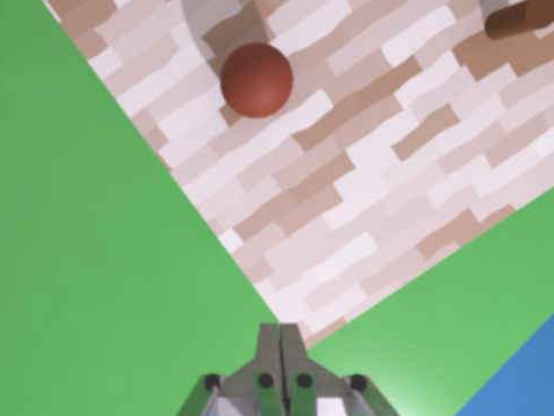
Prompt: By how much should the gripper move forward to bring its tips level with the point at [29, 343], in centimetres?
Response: Still 9.8 centimetres.

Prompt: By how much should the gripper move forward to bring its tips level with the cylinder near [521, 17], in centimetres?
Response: Still 15.3 centimetres.

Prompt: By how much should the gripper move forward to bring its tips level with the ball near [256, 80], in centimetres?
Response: Still 12.2 centimetres.

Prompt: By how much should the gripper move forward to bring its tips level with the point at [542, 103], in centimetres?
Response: Still 17.2 centimetres.

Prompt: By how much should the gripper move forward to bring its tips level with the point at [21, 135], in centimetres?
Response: Still 14.3 centimetres.

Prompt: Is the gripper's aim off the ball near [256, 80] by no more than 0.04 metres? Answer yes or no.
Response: no

